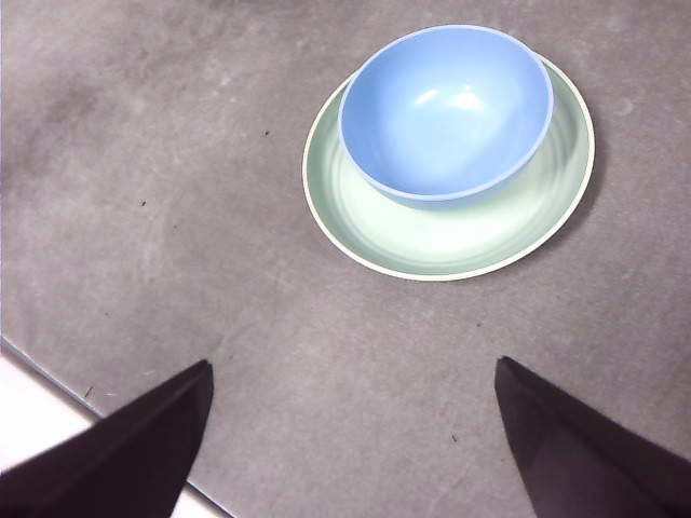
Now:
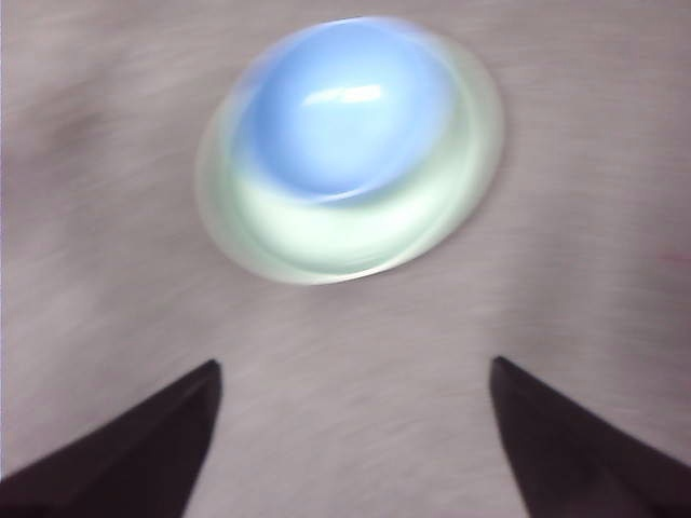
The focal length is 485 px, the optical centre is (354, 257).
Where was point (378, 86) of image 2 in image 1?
[482, 97]
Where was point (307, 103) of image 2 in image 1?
[406, 102]
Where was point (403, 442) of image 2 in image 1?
[452, 451]
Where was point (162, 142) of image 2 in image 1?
[260, 120]
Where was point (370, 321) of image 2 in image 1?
[437, 325]
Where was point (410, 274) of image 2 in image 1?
[485, 287]
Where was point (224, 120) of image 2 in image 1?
[322, 107]
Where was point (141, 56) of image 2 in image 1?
[253, 35]
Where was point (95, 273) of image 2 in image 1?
[179, 232]
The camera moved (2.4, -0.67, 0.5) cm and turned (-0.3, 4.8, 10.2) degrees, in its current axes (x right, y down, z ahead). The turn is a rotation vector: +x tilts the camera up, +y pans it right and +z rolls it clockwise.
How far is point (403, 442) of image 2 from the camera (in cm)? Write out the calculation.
Match in image 1: (452, 451)
Lens distortion: small
Corrected for the turn = (452, 451) rotated by (0.3, -4.8, -10.2) degrees = (442, 429)
Disparity in x = 442 − 403 = 39 px
Pixels from centre = 442 − 354 = 88 px
Depth = (focal length × move right − pixels from centre × move ahead) ÷ disparity = (485 × 2.4 − 88 × 0.5) ÷ 39 = (1164 − 44) ÷ 39 = 1120 ÷ 39 = 28.7 cm
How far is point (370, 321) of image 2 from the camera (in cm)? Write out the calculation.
Match in image 1: (437, 325)
Lens distortion: small
Corrected for the turn = (437, 325) rotated by (0.3, -4.8, -10.2) degrees = (406, 310)
Disparity in x = 406 − 370 = 36 px
Pixels from centre = 406 − 354 = 52 px
Depth = (focal length × move right − pixels from centre × move ahead) ÷ disparity = (485 × 2.4 − 52 × 0.5) ÷ 36 = (1164 − 26) ÷ 36 = 1138 ÷ 36 = 31.6 cm
